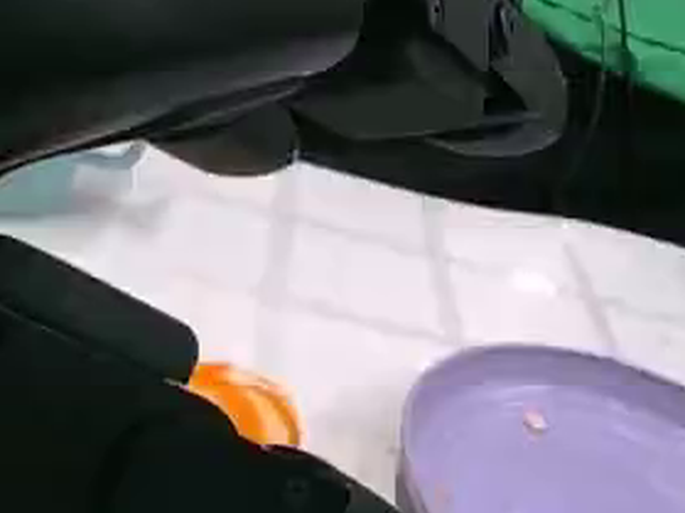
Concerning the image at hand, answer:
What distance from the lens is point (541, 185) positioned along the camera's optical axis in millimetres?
828

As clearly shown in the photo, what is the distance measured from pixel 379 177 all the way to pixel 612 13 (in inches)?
9.72

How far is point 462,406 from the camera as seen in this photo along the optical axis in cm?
38.7

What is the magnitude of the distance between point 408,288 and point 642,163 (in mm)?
413

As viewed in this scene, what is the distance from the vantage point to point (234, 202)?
0.521 m

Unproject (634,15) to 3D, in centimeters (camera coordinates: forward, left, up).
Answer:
(85.6, -25.8, 21.3)

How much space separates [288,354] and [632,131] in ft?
1.664

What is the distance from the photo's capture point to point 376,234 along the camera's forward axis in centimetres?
53.9

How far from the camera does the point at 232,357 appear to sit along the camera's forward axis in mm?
393

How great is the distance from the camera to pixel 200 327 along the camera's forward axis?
40.6cm

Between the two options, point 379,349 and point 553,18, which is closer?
point 379,349

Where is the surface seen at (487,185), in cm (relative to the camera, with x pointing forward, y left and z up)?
(82.7, -12.4, 6.0)

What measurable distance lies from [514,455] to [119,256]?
19.5cm

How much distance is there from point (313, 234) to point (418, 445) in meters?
0.189

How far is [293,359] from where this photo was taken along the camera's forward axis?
1.333ft

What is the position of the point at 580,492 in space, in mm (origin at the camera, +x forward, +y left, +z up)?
(372, -93, -93)

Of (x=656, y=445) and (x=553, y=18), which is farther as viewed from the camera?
(x=553, y=18)

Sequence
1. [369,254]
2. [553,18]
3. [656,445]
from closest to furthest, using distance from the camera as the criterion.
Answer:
[656,445]
[369,254]
[553,18]

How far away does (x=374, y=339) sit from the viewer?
17.23 inches

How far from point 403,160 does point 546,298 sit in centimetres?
31.0

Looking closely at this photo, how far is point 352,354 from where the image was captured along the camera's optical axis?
0.421m

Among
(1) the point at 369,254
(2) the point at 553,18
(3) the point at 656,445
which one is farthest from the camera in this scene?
(2) the point at 553,18
